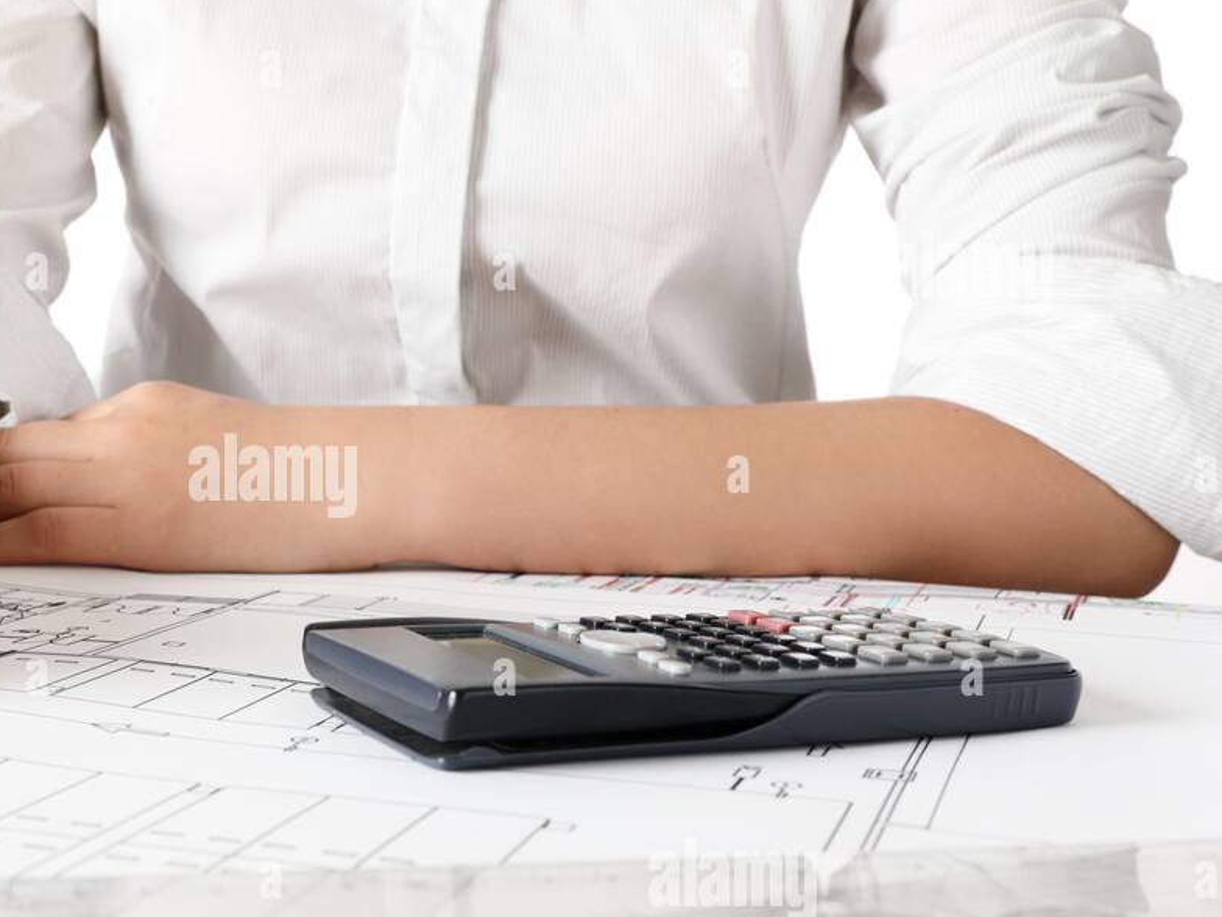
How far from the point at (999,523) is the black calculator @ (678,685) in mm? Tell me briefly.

Around 254mm, point to point.

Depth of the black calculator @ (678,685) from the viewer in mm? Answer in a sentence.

The camera is 486mm from the black calculator @ (678,685).

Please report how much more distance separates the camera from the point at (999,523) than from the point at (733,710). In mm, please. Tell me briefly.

Around 214mm deeper.

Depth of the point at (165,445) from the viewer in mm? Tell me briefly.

Close to 714mm.

